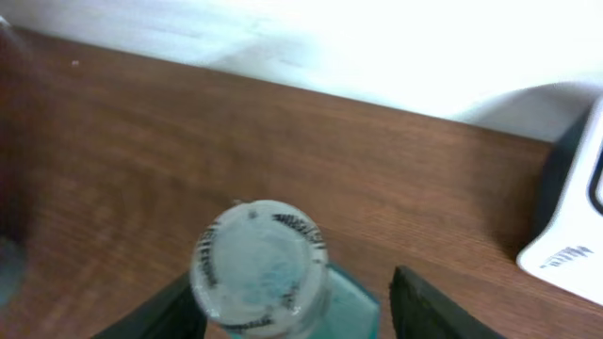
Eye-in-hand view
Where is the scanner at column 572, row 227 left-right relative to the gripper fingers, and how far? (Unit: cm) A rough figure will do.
Right by 16cm.

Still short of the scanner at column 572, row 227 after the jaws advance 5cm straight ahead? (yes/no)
Yes.

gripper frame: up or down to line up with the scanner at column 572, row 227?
Down.

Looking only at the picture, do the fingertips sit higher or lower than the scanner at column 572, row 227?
Lower.

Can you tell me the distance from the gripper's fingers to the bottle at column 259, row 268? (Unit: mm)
Approx. 31mm.

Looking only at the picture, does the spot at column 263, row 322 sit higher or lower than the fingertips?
Lower.

